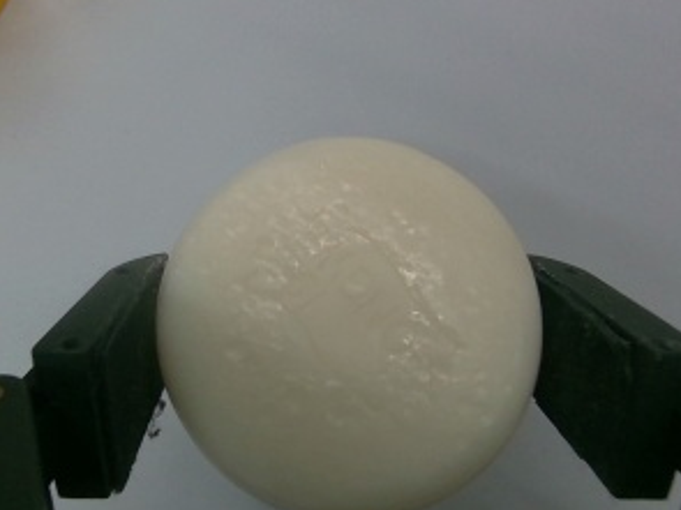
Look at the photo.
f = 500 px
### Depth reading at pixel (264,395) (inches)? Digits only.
3.0

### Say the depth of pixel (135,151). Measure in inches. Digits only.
6.3

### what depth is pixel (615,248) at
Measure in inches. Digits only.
5.3

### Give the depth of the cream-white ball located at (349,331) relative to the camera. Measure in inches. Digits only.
3.0

